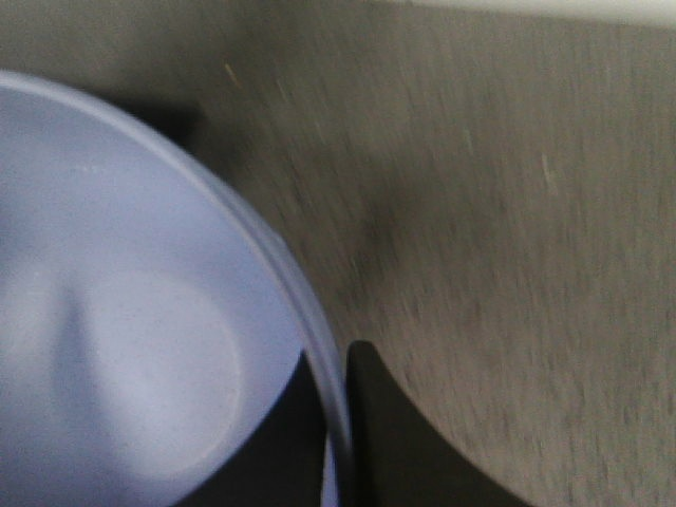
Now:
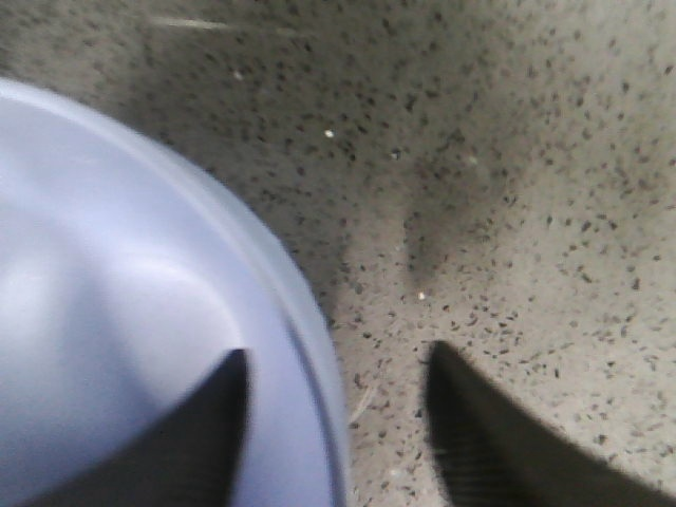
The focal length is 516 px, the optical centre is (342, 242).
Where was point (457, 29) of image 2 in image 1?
[485, 257]
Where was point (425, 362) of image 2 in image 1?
on the gripper
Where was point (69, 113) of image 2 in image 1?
moved
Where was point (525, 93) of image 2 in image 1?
[523, 293]
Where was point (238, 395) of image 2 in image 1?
on the gripper
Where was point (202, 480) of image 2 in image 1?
on the gripper
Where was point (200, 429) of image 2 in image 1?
on the gripper
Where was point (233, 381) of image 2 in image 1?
on the gripper
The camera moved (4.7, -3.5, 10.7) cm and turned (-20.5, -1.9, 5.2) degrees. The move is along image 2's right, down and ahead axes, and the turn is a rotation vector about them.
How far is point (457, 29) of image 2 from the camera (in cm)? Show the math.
In image 1: (485, 257)
Lens distortion: small
Without the rotation = (485, 257) rotated by (20.5, 1.9, -5.2) degrees = (505, 50)
Shift in x = 505 - 457 = 48 px
Pixels from centre = 505 - 342 = 163 px
Depth = (focal length × move right - pixels from centre × move ahead) / shift = (516 × 4.7 - 163 × 10.7) / 48 = (2425.2 - 1744.1) / 48 = 681.1 / 48 = 14.2 cm
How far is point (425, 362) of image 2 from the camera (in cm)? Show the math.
In image 1: it moves with the camera, so can't triangulate
Depth ≈ 10.2 cm
